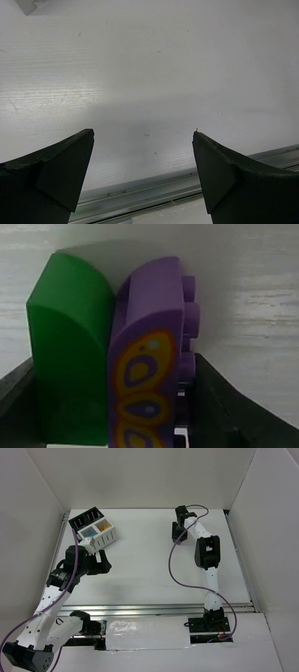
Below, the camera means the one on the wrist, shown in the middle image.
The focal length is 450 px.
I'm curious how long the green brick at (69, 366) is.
55 mm.
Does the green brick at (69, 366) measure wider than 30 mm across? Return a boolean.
False
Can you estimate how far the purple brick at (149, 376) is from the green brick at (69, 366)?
21 mm.
